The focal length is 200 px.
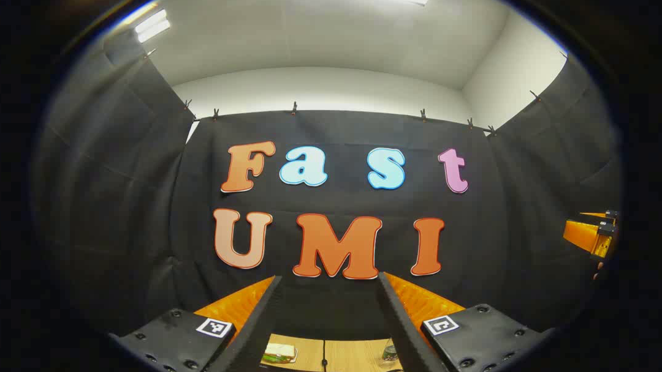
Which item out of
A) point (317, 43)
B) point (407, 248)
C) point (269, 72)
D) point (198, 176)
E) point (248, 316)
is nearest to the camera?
point (248, 316)

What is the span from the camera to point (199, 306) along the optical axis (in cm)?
67.1

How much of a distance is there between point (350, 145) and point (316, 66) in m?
1.934

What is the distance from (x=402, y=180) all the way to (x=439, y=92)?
2045 mm

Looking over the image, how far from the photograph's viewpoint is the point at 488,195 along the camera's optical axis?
80.0 centimetres

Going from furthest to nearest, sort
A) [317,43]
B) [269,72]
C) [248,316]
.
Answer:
[269,72] → [317,43] → [248,316]

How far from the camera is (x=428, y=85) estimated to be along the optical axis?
202.4 centimetres

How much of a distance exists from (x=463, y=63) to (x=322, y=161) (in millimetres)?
2403

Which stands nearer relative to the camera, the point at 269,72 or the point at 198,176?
the point at 198,176

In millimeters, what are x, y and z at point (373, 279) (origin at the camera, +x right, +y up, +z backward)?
(186, -457, -739)

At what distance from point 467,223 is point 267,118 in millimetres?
1294

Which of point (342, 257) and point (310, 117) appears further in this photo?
point (310, 117)

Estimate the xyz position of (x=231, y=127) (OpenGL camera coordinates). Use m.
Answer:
(-0.621, 0.419, -1.067)

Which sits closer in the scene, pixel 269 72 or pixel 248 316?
pixel 248 316

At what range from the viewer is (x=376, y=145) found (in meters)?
0.969

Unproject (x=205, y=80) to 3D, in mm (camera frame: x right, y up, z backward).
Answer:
(-1778, 1724, -1975)

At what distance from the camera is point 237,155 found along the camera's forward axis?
3.248ft

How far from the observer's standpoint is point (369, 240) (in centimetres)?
79.0

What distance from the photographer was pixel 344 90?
76.80 inches

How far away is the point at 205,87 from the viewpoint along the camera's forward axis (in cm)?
193.7

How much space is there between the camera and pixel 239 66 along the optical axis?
200.0 cm

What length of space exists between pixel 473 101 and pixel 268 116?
245.4 centimetres

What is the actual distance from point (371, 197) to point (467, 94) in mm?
2438
